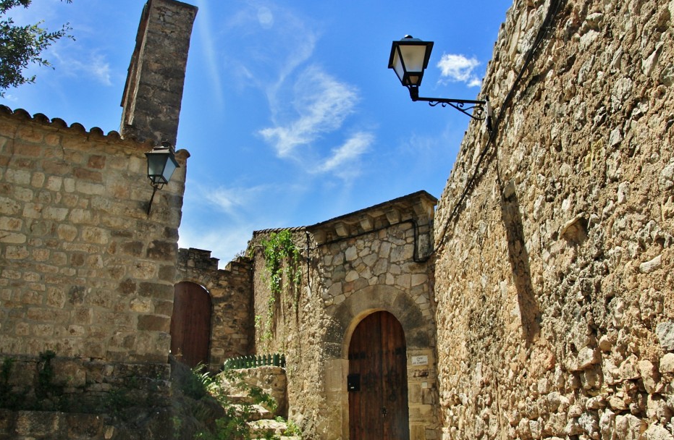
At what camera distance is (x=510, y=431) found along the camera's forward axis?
14.6ft

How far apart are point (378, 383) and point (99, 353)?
3.64 metres

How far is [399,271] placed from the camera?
26.1 ft

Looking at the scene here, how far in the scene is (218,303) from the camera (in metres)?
13.4

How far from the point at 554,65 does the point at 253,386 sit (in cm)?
747

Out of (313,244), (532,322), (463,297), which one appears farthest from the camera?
(313,244)

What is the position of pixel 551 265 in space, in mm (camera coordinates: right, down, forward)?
(1341, 283, 3688)

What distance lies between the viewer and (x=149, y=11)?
827cm

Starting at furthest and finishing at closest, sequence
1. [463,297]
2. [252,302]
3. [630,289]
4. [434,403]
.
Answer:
1. [252,302]
2. [434,403]
3. [463,297]
4. [630,289]

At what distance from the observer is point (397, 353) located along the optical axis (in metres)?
7.87

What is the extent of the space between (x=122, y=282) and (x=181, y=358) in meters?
7.26

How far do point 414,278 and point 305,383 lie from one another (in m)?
2.41

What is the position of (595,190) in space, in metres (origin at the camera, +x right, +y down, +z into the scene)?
(1.36, -0.15, 3.10)

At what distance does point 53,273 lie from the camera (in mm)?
6184

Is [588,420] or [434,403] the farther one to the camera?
[434,403]

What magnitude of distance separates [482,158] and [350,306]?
3.82m

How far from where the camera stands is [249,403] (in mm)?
9314

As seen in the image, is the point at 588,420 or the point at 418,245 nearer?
the point at 588,420

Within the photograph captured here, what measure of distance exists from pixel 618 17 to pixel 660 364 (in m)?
1.68

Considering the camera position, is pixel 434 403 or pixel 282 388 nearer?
pixel 434 403

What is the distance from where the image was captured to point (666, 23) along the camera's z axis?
8.45 feet

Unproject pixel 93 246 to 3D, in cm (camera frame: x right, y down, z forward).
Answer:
(-266, 29, 642)

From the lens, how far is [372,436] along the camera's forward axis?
25.7 feet
